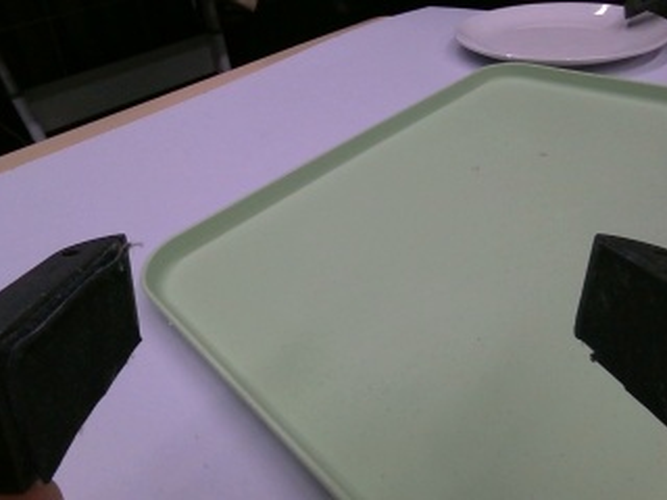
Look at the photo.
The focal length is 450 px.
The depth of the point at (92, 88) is 146.5 cm.
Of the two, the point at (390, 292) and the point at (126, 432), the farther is the point at (390, 292).
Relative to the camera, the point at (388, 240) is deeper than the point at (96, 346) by 18.3 cm.
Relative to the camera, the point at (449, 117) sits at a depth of 36.7 cm.
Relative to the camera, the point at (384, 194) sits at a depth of 29.4 cm.
